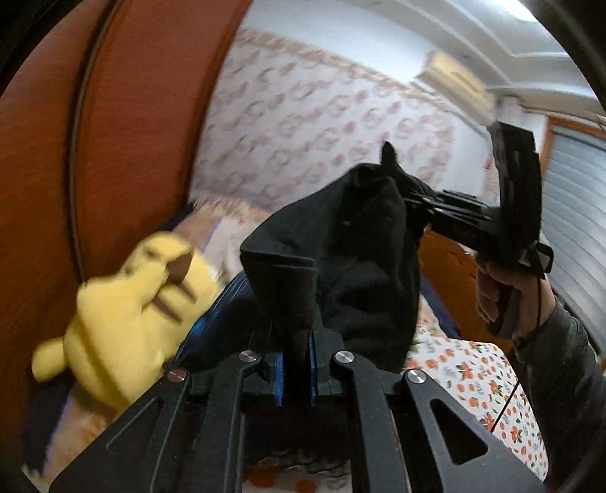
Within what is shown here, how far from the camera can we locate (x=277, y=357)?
0.079 meters

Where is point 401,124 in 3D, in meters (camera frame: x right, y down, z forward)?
(0.872, -1.094, 1.609)

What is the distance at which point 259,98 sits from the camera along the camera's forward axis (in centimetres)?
153.1

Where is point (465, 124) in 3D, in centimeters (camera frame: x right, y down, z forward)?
(158.8, -123.4, 152.3)

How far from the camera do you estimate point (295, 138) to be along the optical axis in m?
1.705

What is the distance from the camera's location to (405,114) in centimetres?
155.9

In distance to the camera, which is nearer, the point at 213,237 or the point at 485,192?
the point at 213,237

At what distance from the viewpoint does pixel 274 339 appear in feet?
0.290

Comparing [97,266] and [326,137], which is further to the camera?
[326,137]

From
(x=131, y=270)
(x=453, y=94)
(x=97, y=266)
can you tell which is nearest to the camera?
(x=131, y=270)

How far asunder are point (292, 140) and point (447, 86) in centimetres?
145.6

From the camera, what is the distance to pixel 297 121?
5.349ft

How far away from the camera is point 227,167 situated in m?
1.814

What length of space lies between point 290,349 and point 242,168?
1941 millimetres

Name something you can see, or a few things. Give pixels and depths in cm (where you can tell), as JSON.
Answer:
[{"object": "black garment", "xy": [341, 266]}, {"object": "dark blue folded cloth", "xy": [216, 322]}, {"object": "yellow plush toy", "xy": [129, 315], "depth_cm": 26.5}, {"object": "grey sleeve", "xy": [561, 376]}]

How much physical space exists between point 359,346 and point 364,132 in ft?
6.311

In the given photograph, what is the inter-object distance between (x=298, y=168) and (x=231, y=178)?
571 millimetres

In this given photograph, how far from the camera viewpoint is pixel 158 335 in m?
0.299
